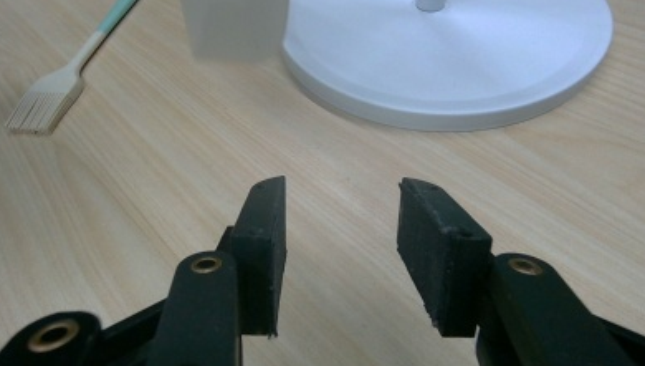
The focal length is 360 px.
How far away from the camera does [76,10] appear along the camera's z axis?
296 millimetres

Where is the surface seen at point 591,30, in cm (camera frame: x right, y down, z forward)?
(15.7, -8.9, 21.4)

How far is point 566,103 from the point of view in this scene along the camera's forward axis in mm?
199

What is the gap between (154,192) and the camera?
184mm

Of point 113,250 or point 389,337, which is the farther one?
point 113,250

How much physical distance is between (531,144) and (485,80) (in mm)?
43

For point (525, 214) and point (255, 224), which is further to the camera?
point (525, 214)

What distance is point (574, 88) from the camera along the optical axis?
19.4cm

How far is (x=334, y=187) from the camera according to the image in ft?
0.586

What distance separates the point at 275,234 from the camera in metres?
0.077

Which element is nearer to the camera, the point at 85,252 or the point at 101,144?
the point at 85,252

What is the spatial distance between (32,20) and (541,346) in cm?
39.8

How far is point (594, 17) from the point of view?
0.722 ft

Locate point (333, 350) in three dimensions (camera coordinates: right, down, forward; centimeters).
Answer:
(0.4, 6.4, 13.7)

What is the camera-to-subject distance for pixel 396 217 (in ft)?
0.548

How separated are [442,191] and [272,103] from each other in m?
0.148

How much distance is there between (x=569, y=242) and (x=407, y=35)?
147 millimetres

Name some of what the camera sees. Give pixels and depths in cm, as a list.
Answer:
- brush (43,101): 22.2 cm
